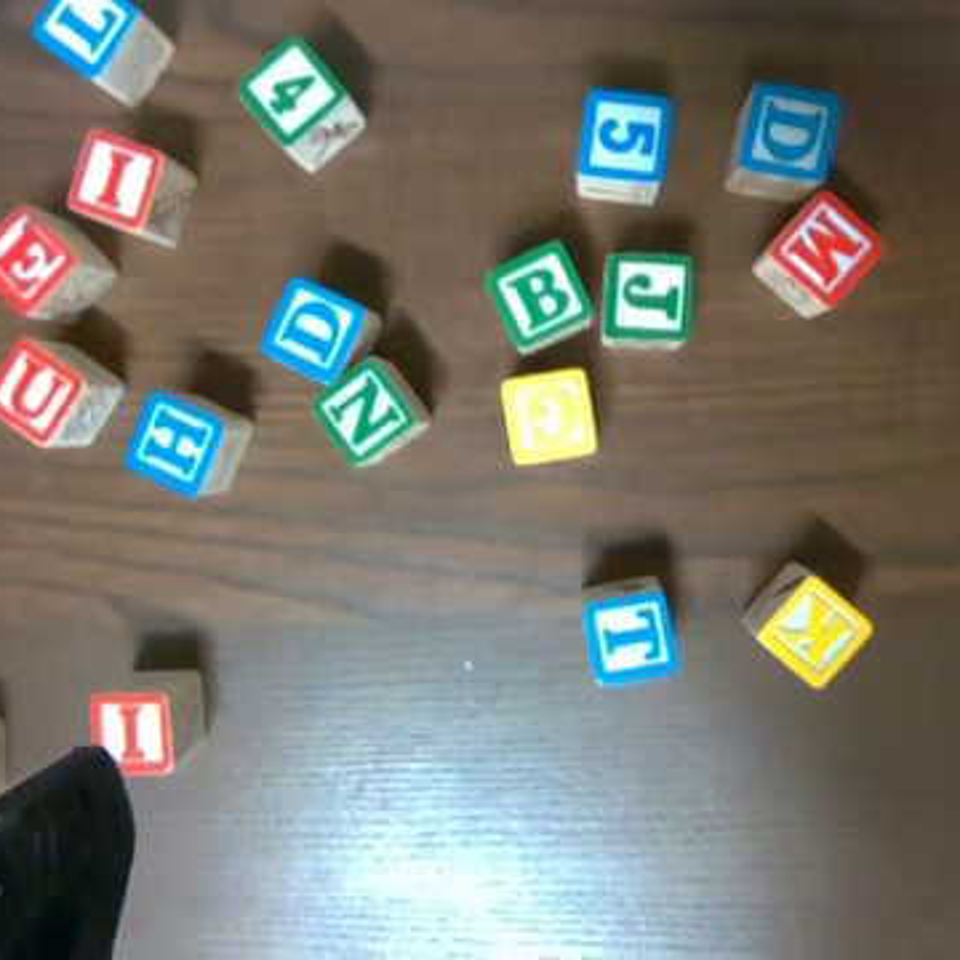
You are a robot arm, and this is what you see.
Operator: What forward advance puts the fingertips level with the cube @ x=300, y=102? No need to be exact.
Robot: The cube @ x=300, y=102 is 10 inches ahead.
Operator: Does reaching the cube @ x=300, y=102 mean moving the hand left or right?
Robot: The cube @ x=300, y=102? left.
